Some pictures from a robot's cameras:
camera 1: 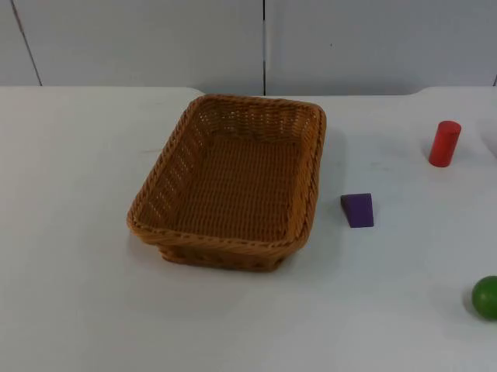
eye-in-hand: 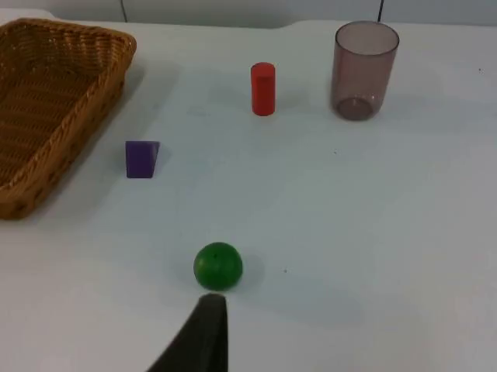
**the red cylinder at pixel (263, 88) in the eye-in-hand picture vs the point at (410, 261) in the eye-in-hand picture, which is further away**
The red cylinder at pixel (263, 88) in the eye-in-hand picture

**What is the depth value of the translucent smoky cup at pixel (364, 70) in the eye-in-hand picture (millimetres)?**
521 millimetres

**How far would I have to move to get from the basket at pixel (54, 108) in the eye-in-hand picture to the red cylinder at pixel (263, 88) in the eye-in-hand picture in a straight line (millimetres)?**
266 millimetres

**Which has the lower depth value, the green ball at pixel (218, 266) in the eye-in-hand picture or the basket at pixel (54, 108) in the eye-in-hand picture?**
The green ball

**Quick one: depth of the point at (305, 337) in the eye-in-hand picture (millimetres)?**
406 millimetres

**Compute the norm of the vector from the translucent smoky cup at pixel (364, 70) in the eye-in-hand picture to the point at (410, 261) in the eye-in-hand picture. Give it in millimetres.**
215 millimetres

